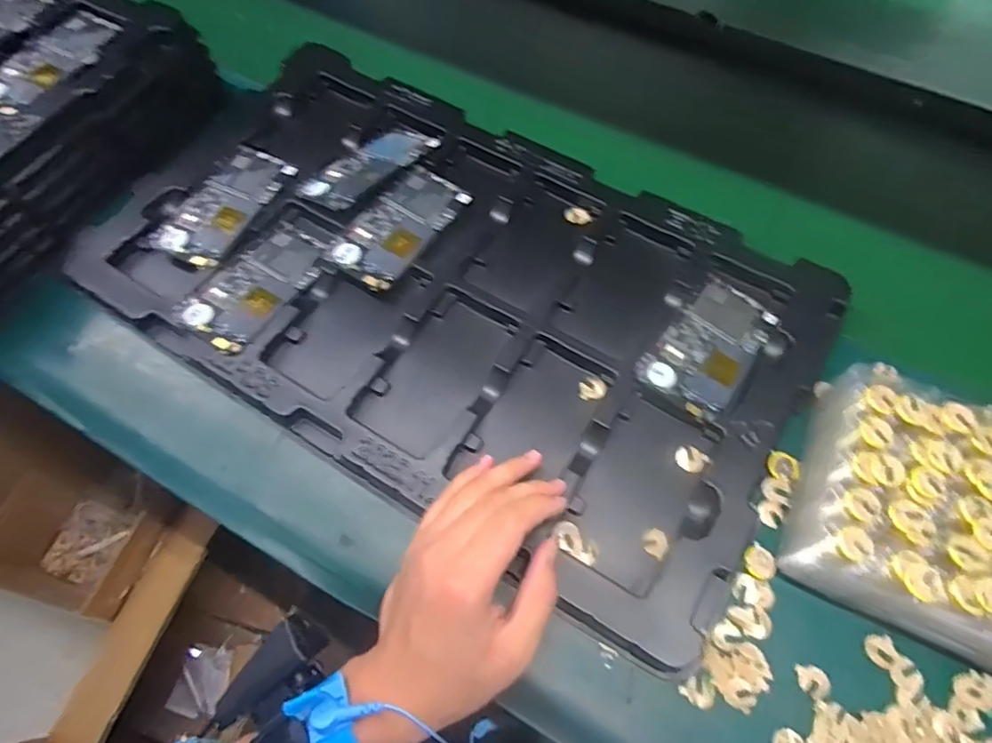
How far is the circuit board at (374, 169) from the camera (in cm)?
50.1
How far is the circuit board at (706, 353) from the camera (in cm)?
43.0
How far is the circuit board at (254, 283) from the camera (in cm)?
45.3
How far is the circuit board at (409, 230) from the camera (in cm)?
48.0
